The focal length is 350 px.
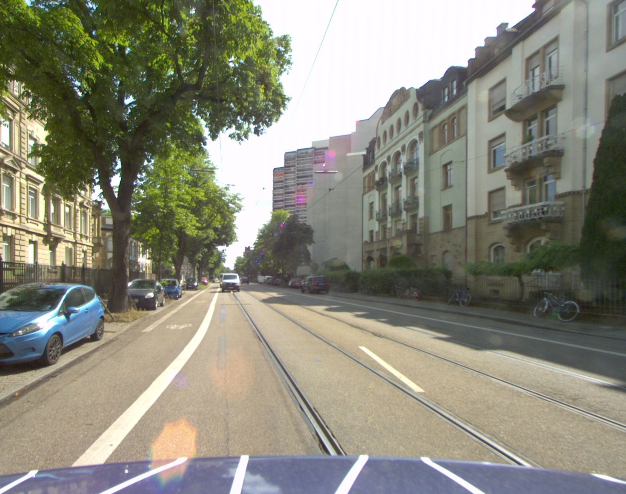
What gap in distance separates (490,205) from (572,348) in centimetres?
1931

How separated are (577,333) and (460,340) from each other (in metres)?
4.59

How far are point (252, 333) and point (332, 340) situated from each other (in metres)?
2.41

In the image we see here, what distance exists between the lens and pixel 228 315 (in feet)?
46.2

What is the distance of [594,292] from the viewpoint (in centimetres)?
1387

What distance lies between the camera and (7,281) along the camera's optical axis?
11182 mm

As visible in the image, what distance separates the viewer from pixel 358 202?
2156 inches

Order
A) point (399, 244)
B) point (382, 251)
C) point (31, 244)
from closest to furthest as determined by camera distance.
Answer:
point (31, 244), point (399, 244), point (382, 251)

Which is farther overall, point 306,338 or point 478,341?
point 478,341

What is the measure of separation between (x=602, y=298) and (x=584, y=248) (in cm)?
180

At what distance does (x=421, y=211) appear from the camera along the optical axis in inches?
1350

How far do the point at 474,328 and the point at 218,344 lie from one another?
8.64 metres

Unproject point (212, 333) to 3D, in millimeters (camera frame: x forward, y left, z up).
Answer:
(9764, 2975, -2531)

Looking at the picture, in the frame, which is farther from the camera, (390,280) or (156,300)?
(390,280)

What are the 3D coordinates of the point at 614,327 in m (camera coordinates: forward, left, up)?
(12.63, -8.98, -2.57)

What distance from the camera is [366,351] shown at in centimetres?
791

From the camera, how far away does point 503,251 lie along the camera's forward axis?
88.0 ft

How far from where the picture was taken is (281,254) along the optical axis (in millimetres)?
59507

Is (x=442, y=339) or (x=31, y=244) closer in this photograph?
(x=442, y=339)

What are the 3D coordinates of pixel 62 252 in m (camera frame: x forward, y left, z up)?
(26.70, 21.47, -0.39)

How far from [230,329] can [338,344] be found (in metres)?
3.70

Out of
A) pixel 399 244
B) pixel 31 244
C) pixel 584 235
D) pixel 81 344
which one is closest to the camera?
pixel 81 344

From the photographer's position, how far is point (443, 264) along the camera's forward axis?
31796 mm
